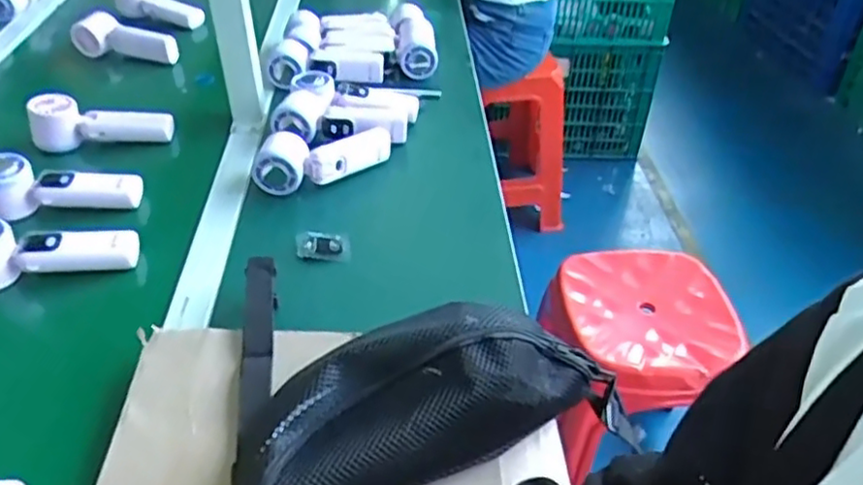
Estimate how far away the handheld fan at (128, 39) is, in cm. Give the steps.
Edges: (70, 32), (176, 41)
Physical size ≈ 16.5 cm
Size in the image = √((176 - 70)² + (41 - 32)²) = 106 px
Focal length ≈ 680 px
Depth = focal length · physical size / size in the image = 680 · 16.5 / 106 = 105.8 cm
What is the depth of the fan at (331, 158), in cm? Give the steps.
Edges: (253, 164), (389, 157)
Physical size ≈ 16.2 cm
Size in the image = √((389 - 253)² + (164 - 157)²) = 136 px
Depth = focal length · physical size / size in the image = 680 · 16.2 / 136 = 81.0 cm
